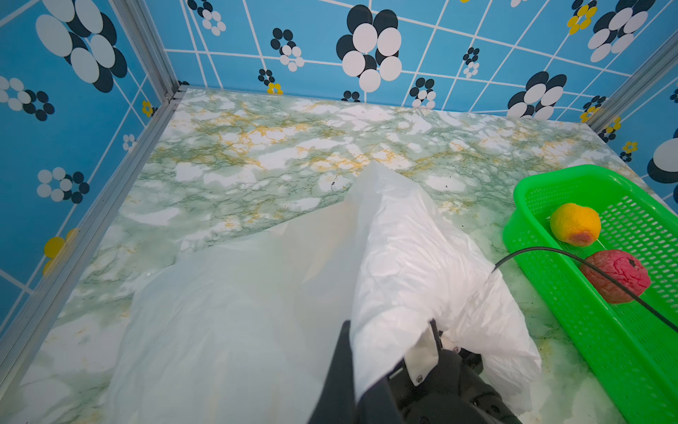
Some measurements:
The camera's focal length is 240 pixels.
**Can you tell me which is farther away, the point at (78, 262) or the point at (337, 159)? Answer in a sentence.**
It's the point at (337, 159).

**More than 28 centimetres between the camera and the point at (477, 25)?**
Yes.

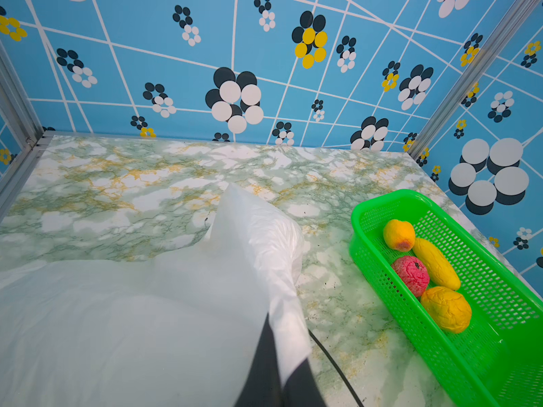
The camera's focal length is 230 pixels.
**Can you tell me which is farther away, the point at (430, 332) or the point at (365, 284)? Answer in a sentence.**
It's the point at (365, 284).

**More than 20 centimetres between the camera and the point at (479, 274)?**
Yes.

